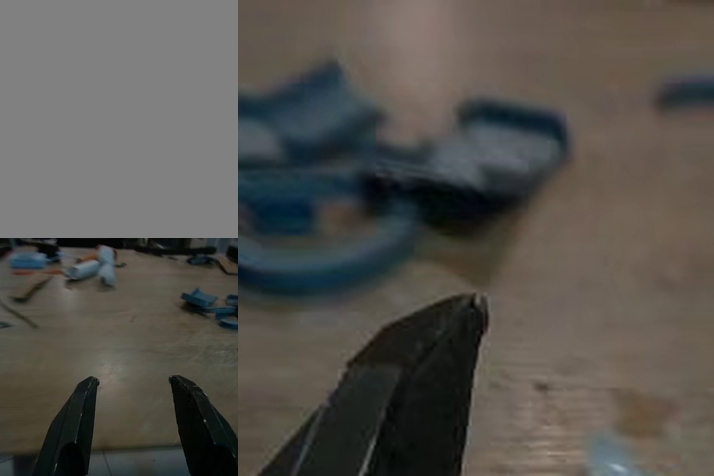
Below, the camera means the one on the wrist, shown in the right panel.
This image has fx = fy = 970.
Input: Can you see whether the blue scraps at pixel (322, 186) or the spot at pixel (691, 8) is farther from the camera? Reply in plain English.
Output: The spot at pixel (691, 8) is further away.
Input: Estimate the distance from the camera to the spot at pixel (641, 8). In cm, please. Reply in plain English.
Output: Somewhere near 50.0cm.
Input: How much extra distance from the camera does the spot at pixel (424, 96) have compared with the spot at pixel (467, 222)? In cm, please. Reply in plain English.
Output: Around 8.0cm deeper.
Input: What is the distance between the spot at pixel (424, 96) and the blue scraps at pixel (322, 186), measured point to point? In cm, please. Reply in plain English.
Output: Looks like 9.7cm.
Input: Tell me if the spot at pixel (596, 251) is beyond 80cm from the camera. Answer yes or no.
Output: no
